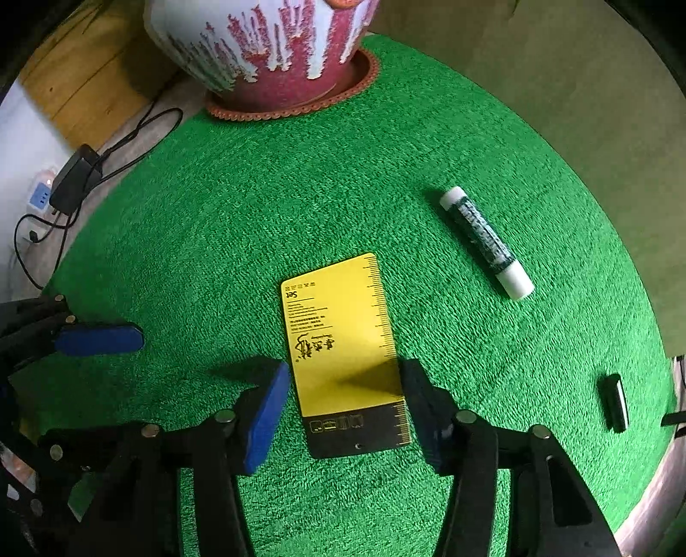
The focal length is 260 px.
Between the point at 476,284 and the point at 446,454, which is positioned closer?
the point at 446,454

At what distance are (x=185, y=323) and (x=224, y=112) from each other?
0.156 m

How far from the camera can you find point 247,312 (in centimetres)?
13.1

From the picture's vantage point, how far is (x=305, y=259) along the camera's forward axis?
13.7 centimetres

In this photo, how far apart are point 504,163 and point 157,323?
0.261m

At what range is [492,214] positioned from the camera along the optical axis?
5.64 inches

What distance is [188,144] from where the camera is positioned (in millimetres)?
162

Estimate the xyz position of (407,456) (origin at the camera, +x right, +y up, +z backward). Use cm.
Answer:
(3.3, -8.3, -11.5)

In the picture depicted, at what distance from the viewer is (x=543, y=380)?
12.0 cm

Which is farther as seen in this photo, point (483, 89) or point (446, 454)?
point (483, 89)

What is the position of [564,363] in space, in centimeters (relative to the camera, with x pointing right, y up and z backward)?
(14.3, -4.5, -12.2)

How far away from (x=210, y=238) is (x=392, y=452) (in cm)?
15.7

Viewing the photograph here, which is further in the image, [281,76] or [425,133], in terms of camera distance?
[425,133]

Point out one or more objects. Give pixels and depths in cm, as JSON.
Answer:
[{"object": "green mat", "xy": [257, 214], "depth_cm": 14.4}, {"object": "yellow card", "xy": [343, 351], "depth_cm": 12.5}]

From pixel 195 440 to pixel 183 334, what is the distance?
0.277 feet

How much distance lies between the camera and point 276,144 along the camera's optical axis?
0.156 metres

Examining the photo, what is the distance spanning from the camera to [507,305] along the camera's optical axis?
131 millimetres

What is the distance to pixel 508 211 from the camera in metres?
0.144
